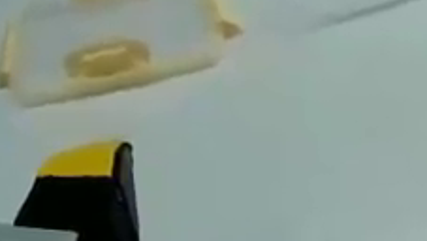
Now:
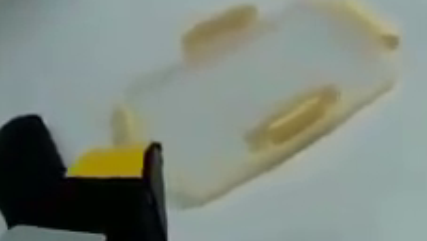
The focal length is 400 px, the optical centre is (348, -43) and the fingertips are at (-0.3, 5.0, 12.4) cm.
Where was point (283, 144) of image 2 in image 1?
[94, 78]
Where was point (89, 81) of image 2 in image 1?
[6, 0]
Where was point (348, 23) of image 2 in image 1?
[206, 5]
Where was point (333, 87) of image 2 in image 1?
[146, 45]
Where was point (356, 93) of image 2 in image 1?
[173, 60]
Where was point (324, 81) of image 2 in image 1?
[141, 39]
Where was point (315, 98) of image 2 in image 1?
[123, 47]
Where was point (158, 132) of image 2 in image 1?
[27, 49]
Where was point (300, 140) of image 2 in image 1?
[112, 81]
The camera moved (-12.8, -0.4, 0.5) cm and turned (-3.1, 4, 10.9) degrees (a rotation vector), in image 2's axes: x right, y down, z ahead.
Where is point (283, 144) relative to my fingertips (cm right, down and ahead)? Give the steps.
Same point in image 1: (94, 78)
Lens distortion: too large to triangulate
Depth by eye ≈ 20.2 cm
Right of the camera ≈ -3.6 cm
Down from the camera ≈ 10.3 cm
From the fingertips = (right, down, depth) − fingertips = (-3.6, 10.3, 20.2) − (-0.3, 5.0, 12.4) = (-3.3, 5.3, 7.8) cm
Between the fingers? no
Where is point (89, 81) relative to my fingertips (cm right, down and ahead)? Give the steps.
Same point in image 1: (6, 0)
Lens distortion: too large to triangulate
Depth by eye ≈ 25.0 cm
Right of the camera ≈ -20.0 cm
Down from the camera ≈ 9.6 cm
From the fingertips = (right, down, depth) − fingertips = (-20.0, 9.6, 25.0) − (-0.3, 5.0, 12.4) = (-19.7, 4.6, 12.6) cm
Between the fingers? no
